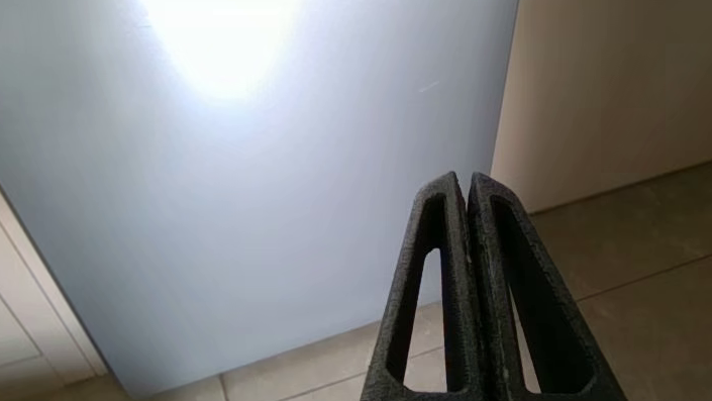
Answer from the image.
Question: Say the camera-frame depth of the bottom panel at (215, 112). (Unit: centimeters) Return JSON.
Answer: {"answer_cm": 76.6}

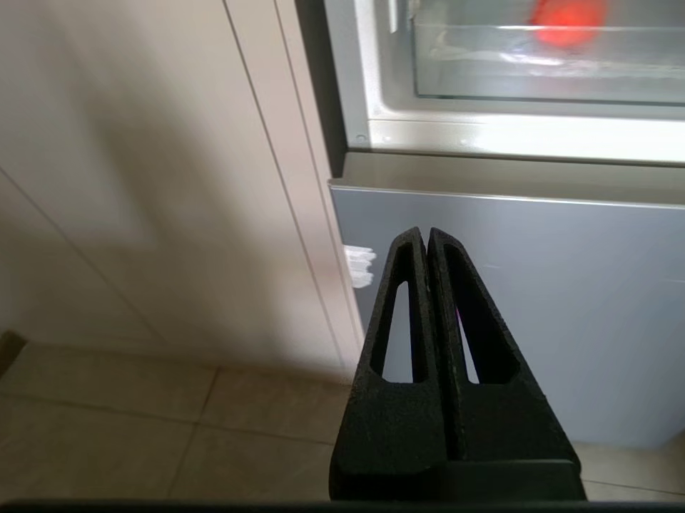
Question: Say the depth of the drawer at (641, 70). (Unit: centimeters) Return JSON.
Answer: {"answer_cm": 41.5}

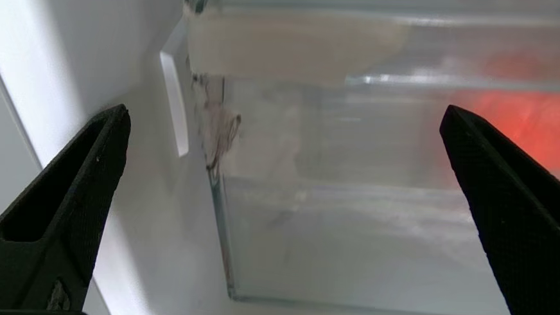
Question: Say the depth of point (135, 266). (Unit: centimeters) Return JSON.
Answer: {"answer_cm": 16.2}

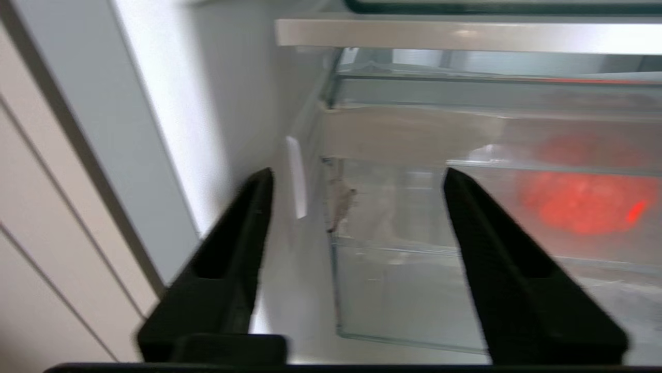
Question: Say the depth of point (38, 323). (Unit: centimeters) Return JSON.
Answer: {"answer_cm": 25.8}

